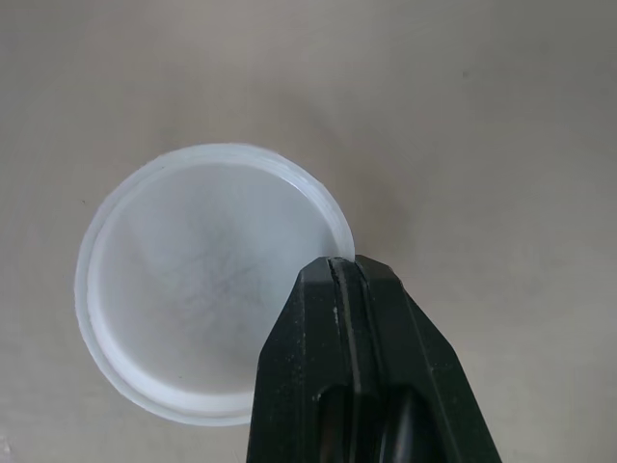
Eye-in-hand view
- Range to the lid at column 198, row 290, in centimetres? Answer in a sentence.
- The distance between the lens and the lid at column 198, row 290 is 10.2 cm.
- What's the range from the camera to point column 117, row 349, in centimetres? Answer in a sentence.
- The camera's distance to point column 117, row 349 comes out to 9.6 cm.
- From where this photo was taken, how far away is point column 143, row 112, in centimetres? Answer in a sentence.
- From the viewpoint of this photo, point column 143, row 112 is 10.4 cm away.
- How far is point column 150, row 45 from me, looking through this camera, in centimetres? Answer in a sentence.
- The depth of point column 150, row 45 is 10.5 cm.
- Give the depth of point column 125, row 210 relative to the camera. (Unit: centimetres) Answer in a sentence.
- The distance from the camera to point column 125, row 210 is 9.6 cm.
